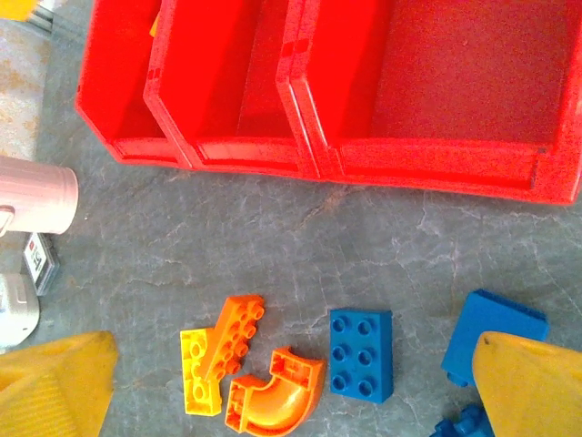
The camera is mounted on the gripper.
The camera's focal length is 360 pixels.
### If the camera turned toward the pink cup and badly overshot, from which edge of the view would the pink cup leave, left or right?
[A] left
[B] right
B

### Suppose a hand passes sideways just in front of the lens, blocking the blue six-stud brick at (360, 353) later than the orange bar. From which side, right or left, did it enter?
[A] left
[B] right
A

### Should the camera swing left or right to bring the pink cup toward the centre of the view?
[A] left
[B] right
A

### If the orange bar and the blue six-stud brick at (360, 353) were swept leftward together in the camera's view, which of the blue six-stud brick at (360, 353) or the orange bar would be at the back, liable to be bumped from behind?
[A] the orange bar
[B] the blue six-stud brick
B

### If both were the same real size, which would look bigger in the photo: the orange bar or the pink cup?
[A] the orange bar
[B] the pink cup
A

### If your eyes travel down the frame, which of the blue six-stud brick at (360, 353) or the pink cup is the final one they meet?
[A] the blue six-stud brick
[B] the pink cup
A

